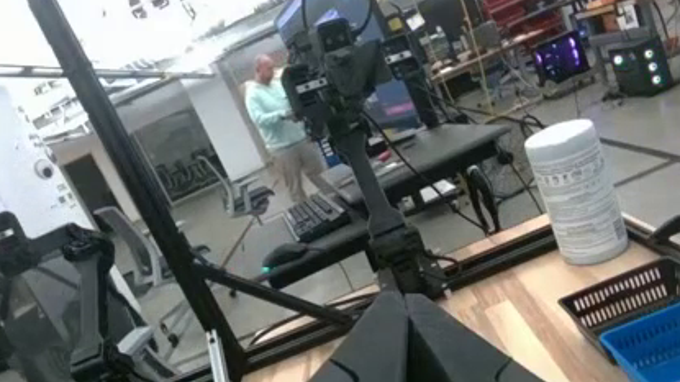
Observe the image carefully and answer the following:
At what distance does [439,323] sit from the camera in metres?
0.088

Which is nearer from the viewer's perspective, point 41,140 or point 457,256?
point 457,256

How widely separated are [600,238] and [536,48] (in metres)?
4.346

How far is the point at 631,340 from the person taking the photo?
1.863ft

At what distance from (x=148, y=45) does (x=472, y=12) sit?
270.3 centimetres

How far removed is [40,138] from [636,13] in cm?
457.3

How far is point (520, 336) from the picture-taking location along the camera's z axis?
2.285 ft

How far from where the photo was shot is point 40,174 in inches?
142.13

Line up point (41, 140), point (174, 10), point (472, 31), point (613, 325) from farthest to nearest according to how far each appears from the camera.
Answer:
1. point (472, 31)
2. point (174, 10)
3. point (41, 140)
4. point (613, 325)

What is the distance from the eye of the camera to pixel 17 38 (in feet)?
12.067

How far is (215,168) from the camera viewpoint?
437.4cm

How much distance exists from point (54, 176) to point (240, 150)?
1366 millimetres

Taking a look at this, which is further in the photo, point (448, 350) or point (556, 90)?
point (556, 90)

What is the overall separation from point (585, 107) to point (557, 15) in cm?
85.6

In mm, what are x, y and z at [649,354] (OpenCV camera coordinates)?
(345, 182, 568)

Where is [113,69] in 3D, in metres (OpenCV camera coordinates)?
(-1.721, -0.919, 4.131)

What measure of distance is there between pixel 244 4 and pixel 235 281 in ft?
12.253

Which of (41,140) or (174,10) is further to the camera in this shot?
(174,10)

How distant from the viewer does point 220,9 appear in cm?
421.7

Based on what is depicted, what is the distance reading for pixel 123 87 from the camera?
415.5cm

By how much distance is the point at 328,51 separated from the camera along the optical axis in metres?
0.678

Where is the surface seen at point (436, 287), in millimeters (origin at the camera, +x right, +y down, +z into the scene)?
(167, 167, 902)

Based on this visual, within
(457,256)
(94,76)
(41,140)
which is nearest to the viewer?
(94,76)
